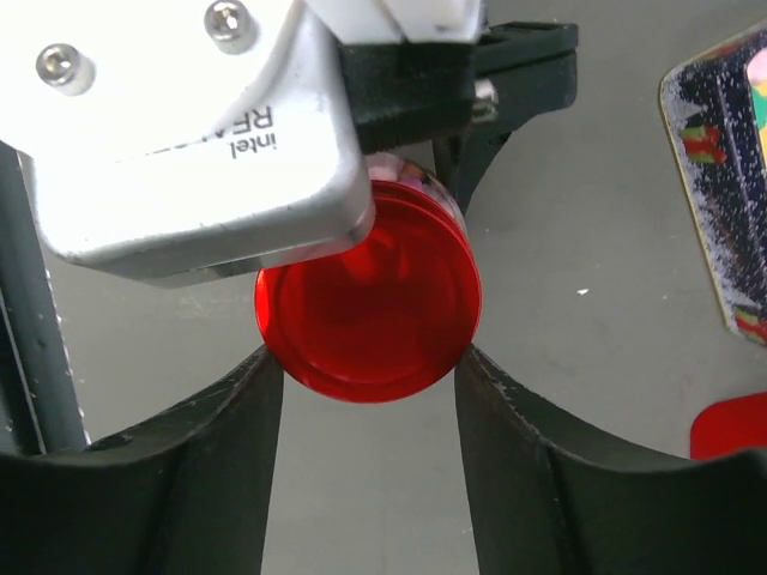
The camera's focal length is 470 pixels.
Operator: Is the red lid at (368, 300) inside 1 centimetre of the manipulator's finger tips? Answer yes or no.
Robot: No
